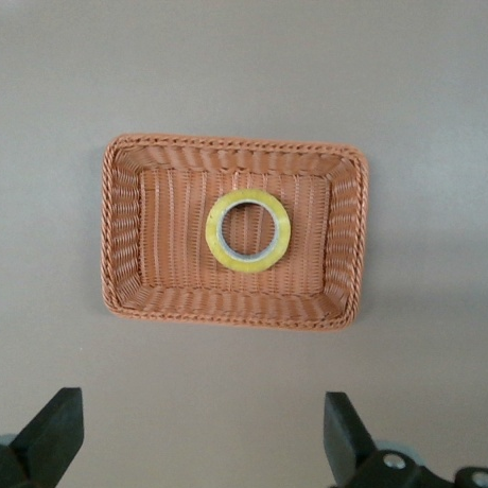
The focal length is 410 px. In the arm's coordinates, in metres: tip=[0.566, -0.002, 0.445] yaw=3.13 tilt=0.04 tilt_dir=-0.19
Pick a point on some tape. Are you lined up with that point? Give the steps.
Tape: at (240, 262)
Where the gripper would land: (234, 276)
Offset right in the image ≈ 0.009 m
Offset up in the image ≈ 0.025 m
Image right, in the arm's axes = (cos(yaw), sin(yaw)) = (cos(3.13), sin(3.13)) = (-1.000, 0.012)
Image up, in the arm's axes = (-sin(yaw), cos(yaw)) = (-0.012, -1.000)
Move = offset right × image right + offset up × image up = 0.009 × (-1.000, 0.012) + 0.025 × (-0.012, -1.000) = (-0.009, -0.025) m
Target = tip + move = (0.566, -0.002) + (-0.009, -0.025) = (0.557, -0.027) m
Length of the move = √((-0.009)² + (-0.025)²) = 0.027 m
Lined up (within 0.02 m)? 0.027 ≥ 0.02, so no
